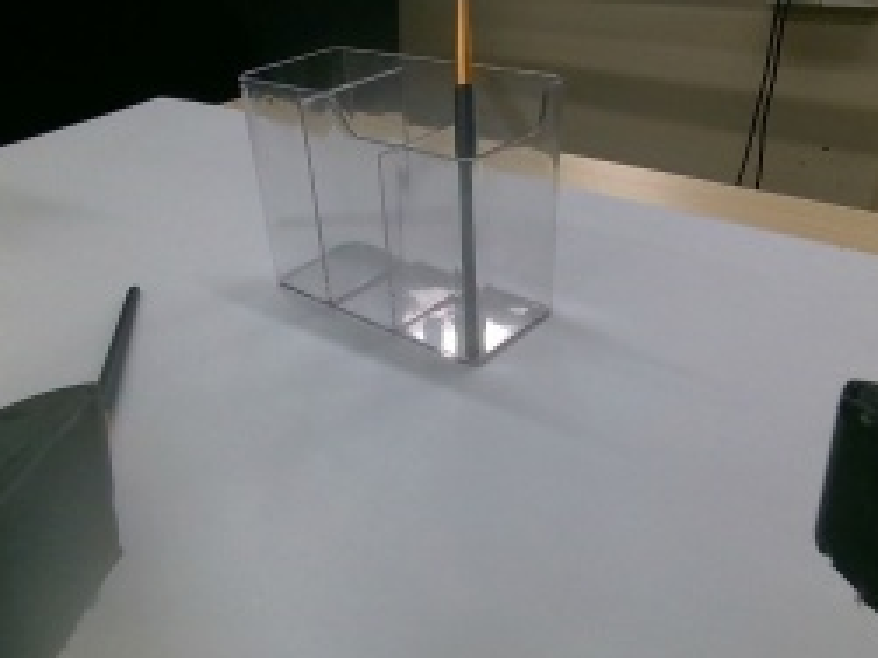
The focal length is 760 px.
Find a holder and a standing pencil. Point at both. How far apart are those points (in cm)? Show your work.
Holder: pixel (407, 201), depth ≈ 28.0 cm
Standing pencil: pixel (463, 169), depth ≈ 25.4 cm
Difference across the image ≈ 1.9 cm
Depth difference = 28.0 − 25.4 = 2.6 cm
Straight-line distance = √(difference across the image² + depth difference²) = √(1.9² + 2.6²) = 3.2 cm
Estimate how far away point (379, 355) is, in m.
0.314
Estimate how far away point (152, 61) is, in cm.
118.7
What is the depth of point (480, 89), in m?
0.304
